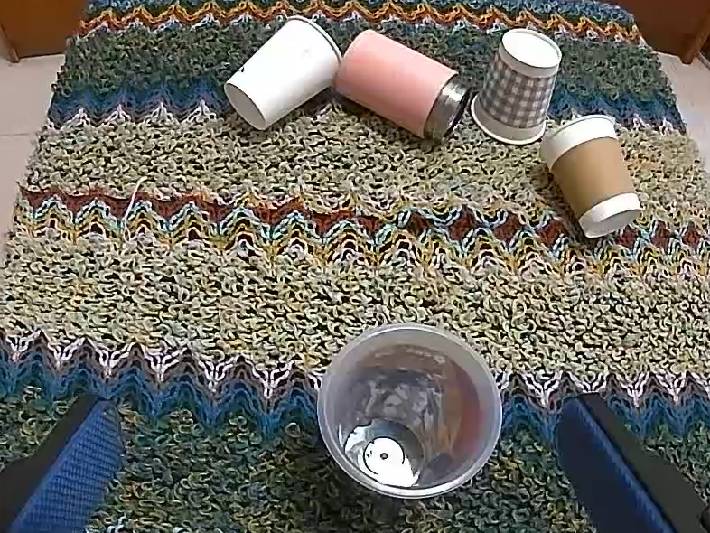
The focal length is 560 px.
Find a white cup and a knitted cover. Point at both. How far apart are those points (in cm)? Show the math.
White cup: pixel (282, 72), depth ~ 42.9 cm
Knitted cover: pixel (240, 273), depth ~ 40.4 cm
Gap in the image plane ~ 16.1 cm
Depth gap = 42.9 - 40.4 = 2.5 cm
Straight-line distance = sqrt(gap in the image plane**2 + depth gap**2) = sqrt(16.1**2 + 2.5**2) = 16.3 cm
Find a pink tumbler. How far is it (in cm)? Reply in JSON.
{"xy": [399, 84], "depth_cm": 43.0}
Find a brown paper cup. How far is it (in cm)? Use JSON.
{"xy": [590, 174], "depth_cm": 39.5}
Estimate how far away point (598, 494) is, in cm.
9.0
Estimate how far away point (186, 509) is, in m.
0.33
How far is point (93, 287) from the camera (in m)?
0.40
